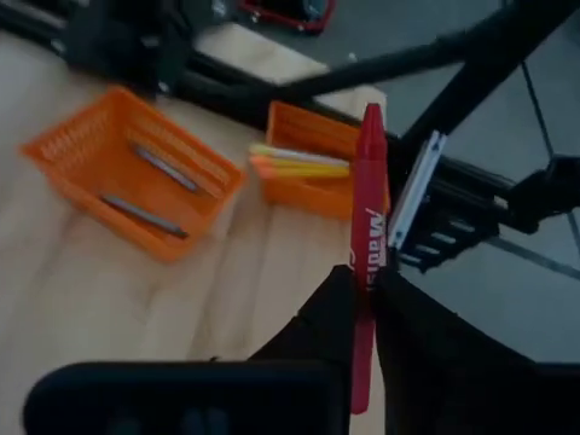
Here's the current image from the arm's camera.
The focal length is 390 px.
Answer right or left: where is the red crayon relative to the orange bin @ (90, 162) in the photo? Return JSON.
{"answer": "right"}
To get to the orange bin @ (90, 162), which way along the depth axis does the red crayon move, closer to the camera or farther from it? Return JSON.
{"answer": "farther"}
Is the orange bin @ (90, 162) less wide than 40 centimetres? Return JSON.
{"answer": true}
